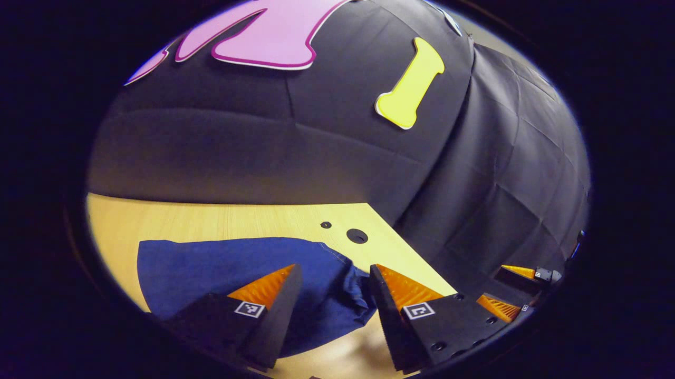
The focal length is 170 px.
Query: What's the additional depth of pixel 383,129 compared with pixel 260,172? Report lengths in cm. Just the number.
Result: 4.0
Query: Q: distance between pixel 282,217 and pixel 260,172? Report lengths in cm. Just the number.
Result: 11.2
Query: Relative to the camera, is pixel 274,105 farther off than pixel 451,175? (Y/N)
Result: N
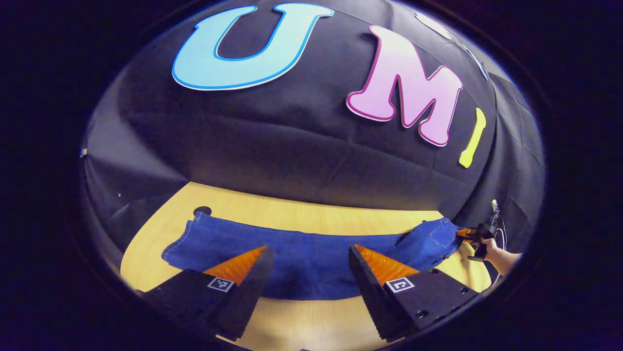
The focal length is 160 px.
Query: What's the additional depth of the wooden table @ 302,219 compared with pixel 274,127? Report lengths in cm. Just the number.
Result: 10.0
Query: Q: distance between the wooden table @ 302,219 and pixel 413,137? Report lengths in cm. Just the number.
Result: 38.5
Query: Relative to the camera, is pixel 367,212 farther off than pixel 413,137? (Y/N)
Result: Y
